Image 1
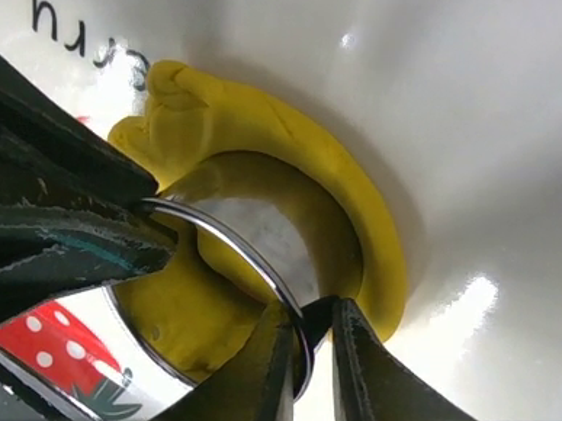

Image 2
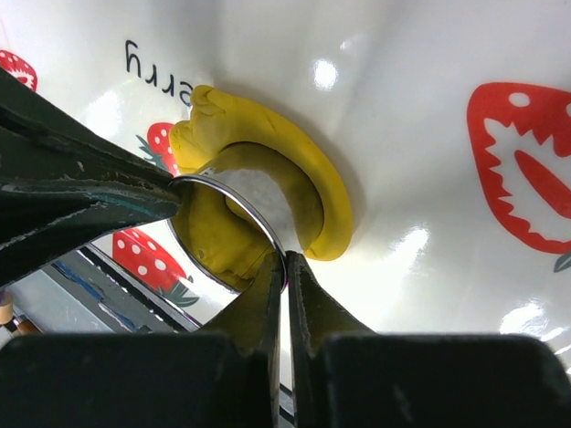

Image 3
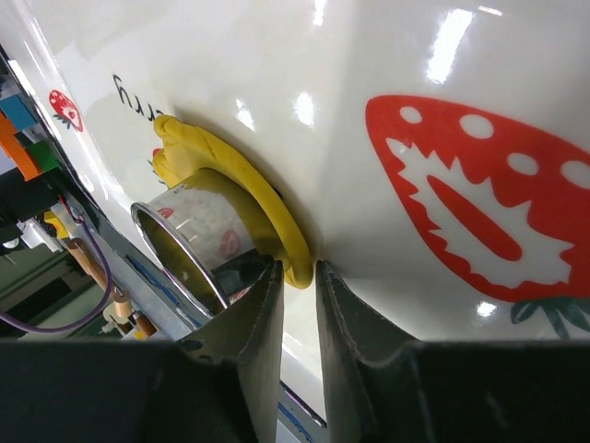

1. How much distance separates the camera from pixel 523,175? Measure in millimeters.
73mm
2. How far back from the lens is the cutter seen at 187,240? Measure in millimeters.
131mm
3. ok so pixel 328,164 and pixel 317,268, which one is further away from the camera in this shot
Pixel 317,268
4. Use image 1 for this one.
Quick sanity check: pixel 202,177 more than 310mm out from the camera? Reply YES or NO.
NO
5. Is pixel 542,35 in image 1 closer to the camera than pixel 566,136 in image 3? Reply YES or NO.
NO
